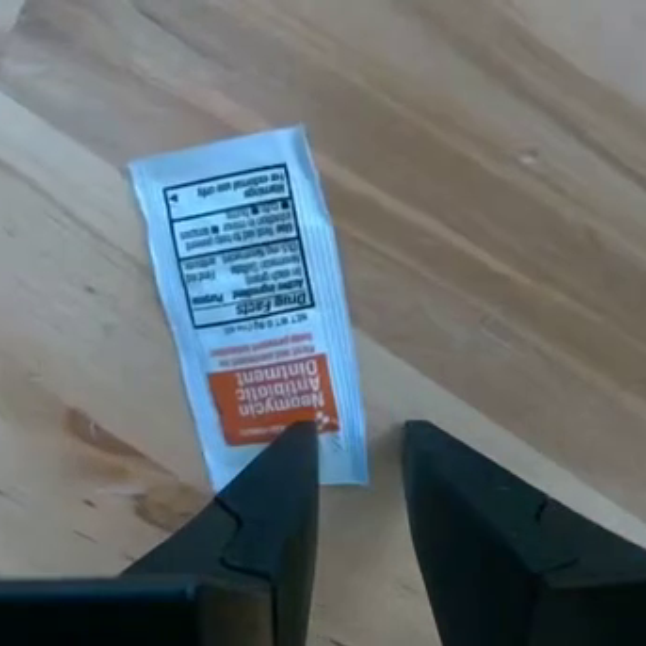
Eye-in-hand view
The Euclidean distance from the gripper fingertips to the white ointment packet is 1.3 inches.
